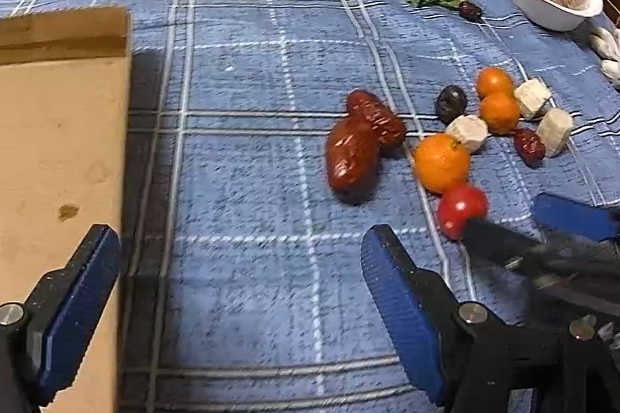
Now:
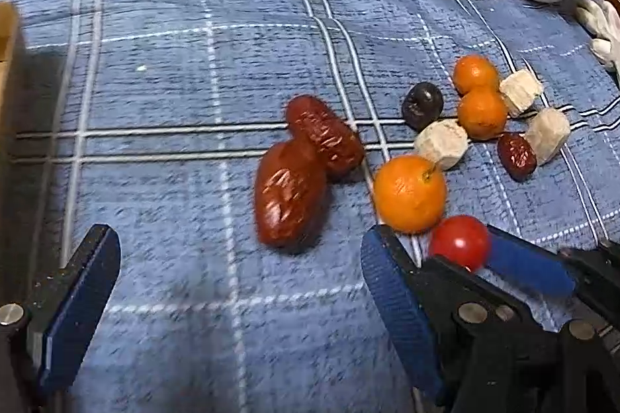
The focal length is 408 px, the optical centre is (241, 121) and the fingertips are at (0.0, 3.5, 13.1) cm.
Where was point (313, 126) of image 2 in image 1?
[368, 110]
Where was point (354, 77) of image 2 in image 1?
[397, 83]
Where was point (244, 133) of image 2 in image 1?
[313, 118]
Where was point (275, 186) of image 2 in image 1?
[342, 145]
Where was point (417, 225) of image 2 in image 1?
[446, 183]
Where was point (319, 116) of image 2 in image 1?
[372, 103]
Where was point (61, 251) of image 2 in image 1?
[169, 196]
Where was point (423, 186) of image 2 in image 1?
[452, 154]
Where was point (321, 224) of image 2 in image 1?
[374, 185]
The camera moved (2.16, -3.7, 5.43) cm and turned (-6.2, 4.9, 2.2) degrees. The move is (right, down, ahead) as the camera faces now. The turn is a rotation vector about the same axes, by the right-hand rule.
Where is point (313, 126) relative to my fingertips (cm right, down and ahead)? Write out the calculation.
Match in image 1: (368, 110)
Lens distortion: small
Corrected for the turn = (368, 110) rotated by (6.2, -4.9, -2.2) degrees = (330, 62)
Disparity in y = 62 - 126 = -64 px
Pixels from centre = 62 - 121 = -59 px
Depth = (focal length · move down - pixels from centre · move ahead) / disparity = (408 · (-3.7) - (-59) · 5.43) / (-64) = (-1509.6 - (-320.37)) / (-64) = -1189.23 / (-64) = 18.6 cm
Right of the camera = (x - centre x) · depth / focal length = (313 - 241) · 18.6 / 408 = 3.3 cm
Down from the camera = (y - centre y) · depth / focal length = (126 - 121) · 18.6 / 408 = 0.2 cm
Offset = (right, down, depth) - fingertips = (3.3, 0.2, 18.6) - (0.0, 3.5, 13.1) = (3.3, -3.3, 5.5) cm
Is that point where the fingertips would close? no
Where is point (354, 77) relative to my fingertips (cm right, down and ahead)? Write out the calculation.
Match in image 1: (397, 83)
Lens distortion: small
Corrected for the turn = (397, 83) rotated by (6.2, -4.9, -2.2) degrees = (358, 34)
Disparity in y = 34 - 77 = -43 px
Pixels from centre = 34 - 121 = -87 px
Depth = (focal length · move down - pixels from centre · move ahead) / disparity = (408 · (-3.7) - (-87) · 5.43) / (-43) = (-1509.6 - (-472.41)) / (-43) = -1037.19 / (-43) = 24.1 cm
Right of the camera ≈ 6.9 cm
Down from the camera ≈ -2.7 cm
Offset = (right, down, depth) - fingertips = (6.9, -2.7, 24.1) - (0.0, 3.5, 13.1) = (6.9, -6.2, 11.0) cm
Is that point where the fingertips would close? no
